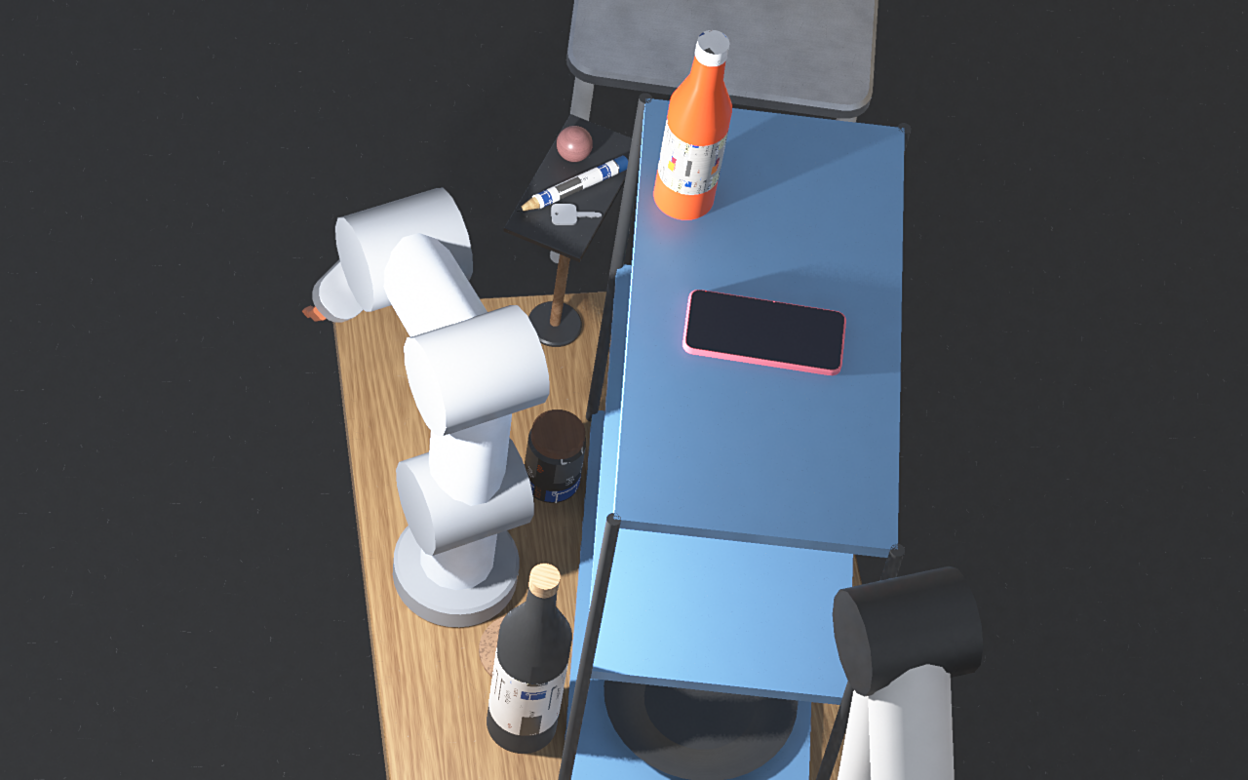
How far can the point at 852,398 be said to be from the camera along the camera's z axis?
3104mm

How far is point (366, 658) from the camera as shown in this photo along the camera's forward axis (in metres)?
4.585

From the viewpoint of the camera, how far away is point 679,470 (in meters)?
3.037

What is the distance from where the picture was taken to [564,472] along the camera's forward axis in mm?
3626

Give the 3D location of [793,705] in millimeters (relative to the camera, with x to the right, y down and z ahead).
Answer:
(183, 340, 3528)

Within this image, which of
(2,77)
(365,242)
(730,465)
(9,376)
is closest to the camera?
(730,465)

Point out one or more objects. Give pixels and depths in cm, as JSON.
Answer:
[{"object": "bottle", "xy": [529, 668], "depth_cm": 334.8}]

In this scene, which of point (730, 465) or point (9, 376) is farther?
point (9, 376)

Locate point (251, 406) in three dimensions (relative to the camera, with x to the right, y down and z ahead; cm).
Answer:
(-54.8, 2.4, 480.8)

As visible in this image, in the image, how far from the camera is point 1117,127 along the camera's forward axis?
5293 millimetres

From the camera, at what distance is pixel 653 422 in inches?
120.65

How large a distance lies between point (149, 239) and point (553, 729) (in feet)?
5.614

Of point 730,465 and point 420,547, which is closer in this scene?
point 730,465

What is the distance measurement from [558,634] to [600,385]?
1.444 feet

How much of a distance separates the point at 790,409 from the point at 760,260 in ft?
0.579

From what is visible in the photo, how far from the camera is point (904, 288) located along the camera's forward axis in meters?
5.059

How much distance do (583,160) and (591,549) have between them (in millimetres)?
432

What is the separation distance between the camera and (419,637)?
3565 mm
